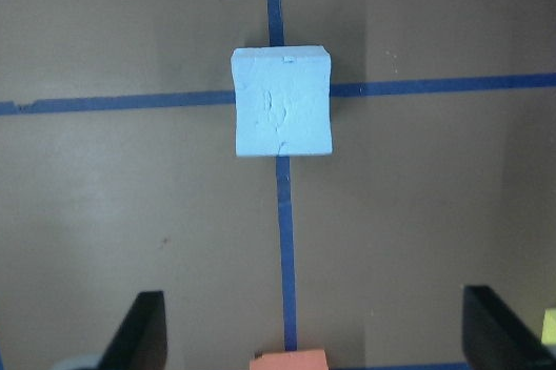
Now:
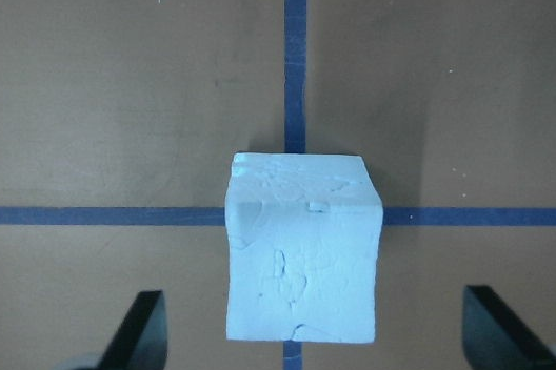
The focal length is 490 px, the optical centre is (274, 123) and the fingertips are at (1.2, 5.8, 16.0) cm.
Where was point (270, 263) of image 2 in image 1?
[261, 99]
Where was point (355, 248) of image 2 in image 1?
[315, 86]
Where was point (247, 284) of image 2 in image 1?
[248, 115]
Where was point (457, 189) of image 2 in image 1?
[391, 67]
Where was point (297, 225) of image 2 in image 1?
[277, 72]
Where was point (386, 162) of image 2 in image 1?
[341, 50]
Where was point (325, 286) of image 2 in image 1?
[298, 114]
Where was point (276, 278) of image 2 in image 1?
[266, 110]
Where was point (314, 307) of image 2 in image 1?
[292, 129]
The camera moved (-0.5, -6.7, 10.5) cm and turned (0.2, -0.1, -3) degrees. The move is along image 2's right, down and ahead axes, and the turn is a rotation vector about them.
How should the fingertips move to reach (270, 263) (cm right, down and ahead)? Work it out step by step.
Match in image 1: (261, 99)
Lens distortion: small
Without the rotation = (261, 99) rotated by (-0.2, 0.1, 3) degrees = (263, 100)
Parallax in y = 100 - 263 = -163 px
Pixels from centre = 100 - 123 = -23 px
Depth = (focal length * move down - pixels from centre * move ahead) / parallax = (490 * (-6.7) - (-23) * 10.5) / (-163) = (-3283 - (-241.5)) / (-163) = -3041.5 / (-163) = 18.7 cm
Right of the camera = (x - centre x) * depth / focal length = (270 - 274) * 18.7 / 490 = -0.2 cm
Down from the camera = (y - centre y) * depth / focal length = (263 - 123) * 18.7 / 490 = 5.3 cm
From the fingertips = (right, down, depth) - fingertips = (-0.2, 5.3, 18.7) - (1.2, 5.8, 16.0) = (-1.4, -0.5, 2.7) cm
Is that point where the fingertips would close? no
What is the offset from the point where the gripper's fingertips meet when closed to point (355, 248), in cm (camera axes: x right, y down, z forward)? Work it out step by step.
Match in image 1: (315, 86)
Lens distortion: small
Without the rotation = (315, 86) rotated by (-0.2, 0.1, 3) degrees = (318, 90)
Parallax in y = 90 - 248 = -158 px
Pixels from centre = 90 - 123 = -33 px
Depth = (focal length * move down - pixels from centre * move ahead) / parallax = (490 * (-6.7) - (-33) * 10.5) / (-158) = (-3283 - (-346.5)) / (-158) = -2936.5 / (-158) = 18.6 cm
Right of the camera = (x - centre x) * depth / focal length = (355 - 274) * 18.6 / 490 = 3.1 cm
Down from the camera = (y - centre y) * depth / focal length = (248 - 123) * 18.6 / 490 = 4.7 cm
From the fingertips = (right, down, depth) - fingertips = (3.1, 4.7, 18.6) - (1.2, 5.8, 16.0) = (1.9, -1.1, 2.6) cm
Is that point where the fingertips would close? no
